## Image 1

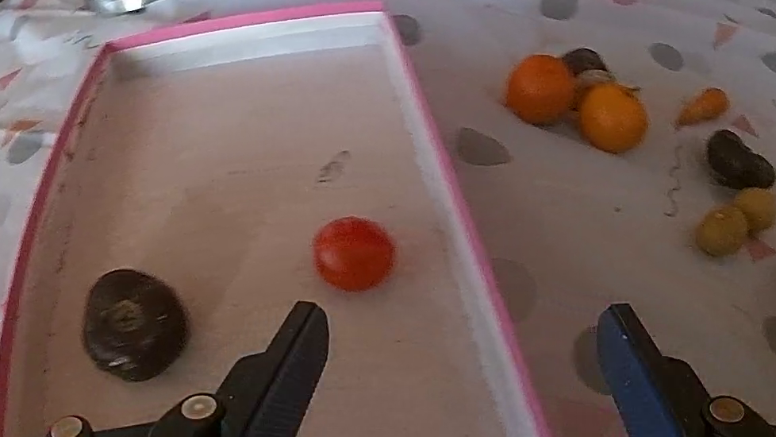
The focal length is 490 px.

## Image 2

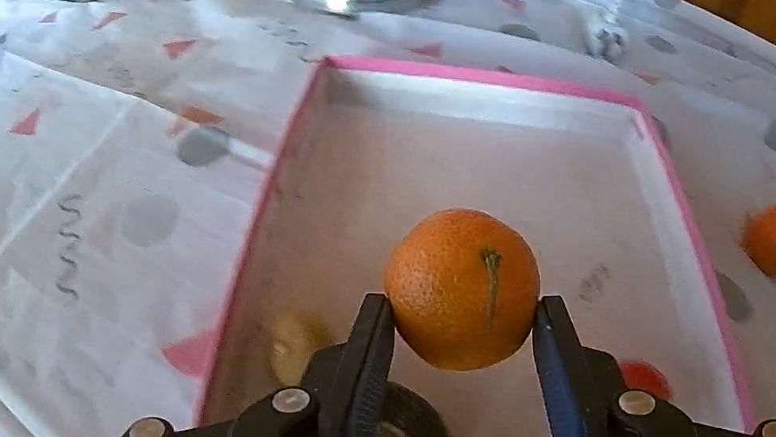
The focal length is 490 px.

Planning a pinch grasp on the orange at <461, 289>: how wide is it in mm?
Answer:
38 mm
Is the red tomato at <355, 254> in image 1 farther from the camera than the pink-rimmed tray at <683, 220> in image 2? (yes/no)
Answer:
no
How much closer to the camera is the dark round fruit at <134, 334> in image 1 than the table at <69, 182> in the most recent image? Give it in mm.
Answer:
67 mm
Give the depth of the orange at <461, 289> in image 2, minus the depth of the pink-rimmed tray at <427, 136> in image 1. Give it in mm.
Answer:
-107 mm
